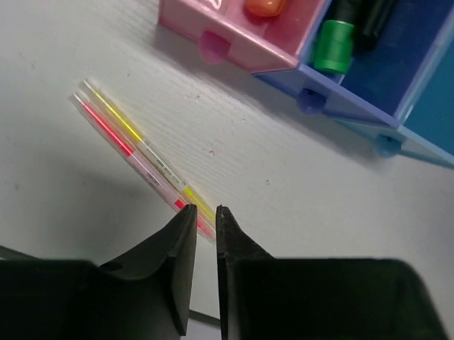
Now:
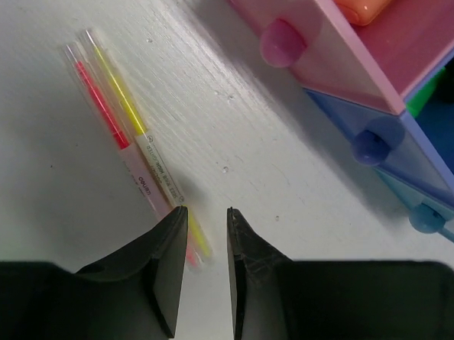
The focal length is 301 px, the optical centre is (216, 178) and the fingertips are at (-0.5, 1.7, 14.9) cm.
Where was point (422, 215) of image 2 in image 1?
[380, 143]
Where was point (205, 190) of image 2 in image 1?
[201, 172]
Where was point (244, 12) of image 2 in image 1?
[186, 34]
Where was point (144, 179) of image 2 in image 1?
[151, 174]
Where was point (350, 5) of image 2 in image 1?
[258, 5]
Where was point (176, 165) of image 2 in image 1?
[172, 158]
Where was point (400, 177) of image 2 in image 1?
[348, 118]
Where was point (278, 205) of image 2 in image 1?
[265, 171]
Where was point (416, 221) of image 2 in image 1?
[378, 151]
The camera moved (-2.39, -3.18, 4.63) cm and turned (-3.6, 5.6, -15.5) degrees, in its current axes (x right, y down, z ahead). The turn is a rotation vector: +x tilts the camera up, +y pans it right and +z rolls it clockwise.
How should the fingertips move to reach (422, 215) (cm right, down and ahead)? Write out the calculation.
Same point in image 1: (380, 143)
Lens distortion: small
Corrected for the turn = (380, 143) rotated by (3.6, -5.6, 15.5) degrees = (350, 166)
Disparity in x = 350 - 422 = -72 px
Pixels from centre = 350 - 216 = 134 px
Depth = (focal length * move right - pixels from centre * move ahead) / disparity = (301 * (-2.39) - 134 * 4.63) / (-72) = (-719.39 - 620.42) / (-72) = -1339.81 / (-72) = 18.6 cm
Right of the camera: about 12.9 cm
Down from the camera: about 2.3 cm
From the fingertips = (right, down, depth) - fingertips = (12.9, 2.3, 18.6) - (-0.5, 1.7, 14.9) = (13.4, 0.6, 3.7) cm
Would the fingertips close on that exact spot? no
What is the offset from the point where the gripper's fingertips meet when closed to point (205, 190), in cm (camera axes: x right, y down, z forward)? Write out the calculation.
Same point in image 1: (201, 172)
Lens distortion: small
Corrected for the turn = (201, 172) rotated by (3.6, -5.6, 15.5) degrees = (176, 145)
Disparity in y = 145 - 190 = -45 px
Pixels from centre = 145 - 178 = -33 px
Depth = (focal length * move down - pixels from centre * move ahead) / disparity = (301 * (-3.18) - (-33) * 4.63) / (-45) = (-957.18 - (-152.79)) / (-45) = -804.39 / (-45) = 17.9 cm
Right of the camera = (x - centre x) * depth / focal length = (205 - 216) * 17.9 / 301 = -0.7 cm
Down from the camera = (y - centre y) * depth / focal length = (190 - 178) * 17.9 / 301 = 0.7 cm
From the fingertips = (right, down, depth) - fingertips = (-0.7, 0.7, 17.9) - (-0.5, 1.7, 14.9) = (-0.2, -1.0, 3.0) cm
Would the fingertips close on that exact spot? no
